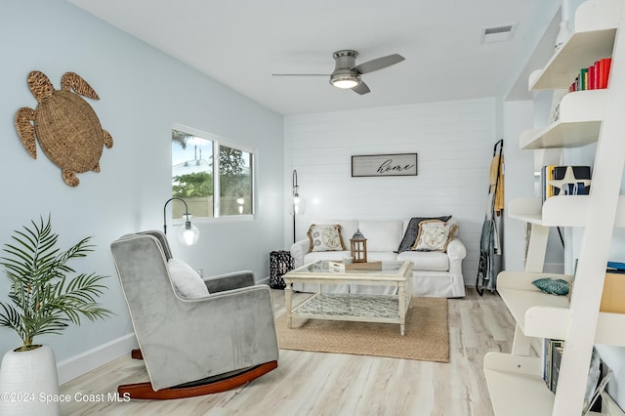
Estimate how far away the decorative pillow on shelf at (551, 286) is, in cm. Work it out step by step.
Edges: (531, 283), (569, 288)
True span ≈ 16.9 cm
Span in the image = √((569 - 531)² + (288 - 283)²) = 38 px
Focal length ≈ 430 px
Depth = focal length × true span / span in the image = 430 × 16.9 / 38 = 191.2 cm
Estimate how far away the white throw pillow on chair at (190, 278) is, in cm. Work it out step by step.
Edges: (176, 258), (195, 298)
True span ≈ 26.2 cm
Span in the image = √((195 - 176)² + (298 - 258)²) = 44 px
Depth = focal length × true span / span in the image = 430 × 26.2 / 44 = 256.0 cm
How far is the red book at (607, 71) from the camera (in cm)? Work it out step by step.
Edges: (607, 57), (607, 88)
True span ≈ 9.4 cm
Span in the image = 88 - 57 = 31 px
Depth = focal length × true span / span in the image = 430 × 9.4 / 31 = 130.4 cm
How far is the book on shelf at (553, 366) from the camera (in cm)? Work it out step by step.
Edges: (556, 339), (552, 393)
True span ≈ 24.3 cm
Span in the image = √((556 - 552)² + (393 - 339)²) = 54 px
Depth = focal length × true span / span in the image = 430 × 24.3 / 54 = 193.5 cm
